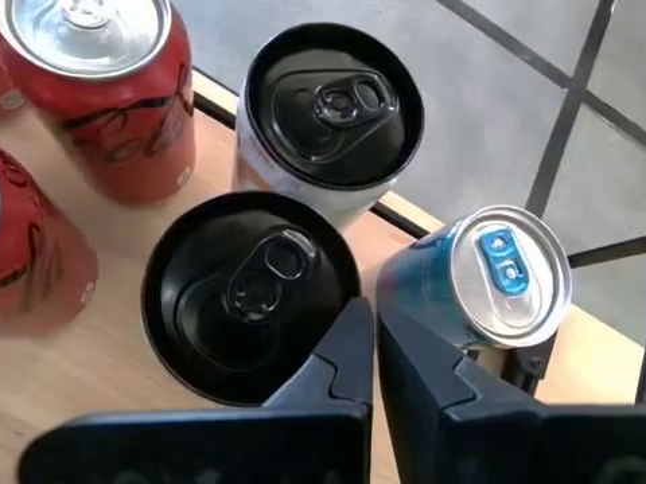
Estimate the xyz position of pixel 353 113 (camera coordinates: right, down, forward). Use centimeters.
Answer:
(0.9, -3.8, 13.0)

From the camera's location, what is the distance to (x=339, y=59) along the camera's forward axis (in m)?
0.134

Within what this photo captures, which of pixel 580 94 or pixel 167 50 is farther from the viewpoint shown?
pixel 580 94

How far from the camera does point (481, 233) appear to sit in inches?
6.22

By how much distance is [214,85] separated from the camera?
0.289 meters

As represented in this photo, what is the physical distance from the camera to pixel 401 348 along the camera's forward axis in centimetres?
7.7

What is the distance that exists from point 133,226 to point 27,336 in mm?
78

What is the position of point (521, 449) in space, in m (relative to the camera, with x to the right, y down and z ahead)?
(0.018, 0.019, 0.039)

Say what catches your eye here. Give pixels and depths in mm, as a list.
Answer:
- blue can [483, 285]: 152 mm

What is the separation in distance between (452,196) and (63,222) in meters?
1.332

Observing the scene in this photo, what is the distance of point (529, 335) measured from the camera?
0.493 feet

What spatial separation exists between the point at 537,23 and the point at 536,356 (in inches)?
72.98

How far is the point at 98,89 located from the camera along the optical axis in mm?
150

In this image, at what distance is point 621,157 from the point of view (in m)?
1.670

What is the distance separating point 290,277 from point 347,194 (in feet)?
0.099

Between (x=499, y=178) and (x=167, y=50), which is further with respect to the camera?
(x=499, y=178)

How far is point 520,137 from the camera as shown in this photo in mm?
1548

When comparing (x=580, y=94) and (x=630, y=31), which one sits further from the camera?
(x=630, y=31)
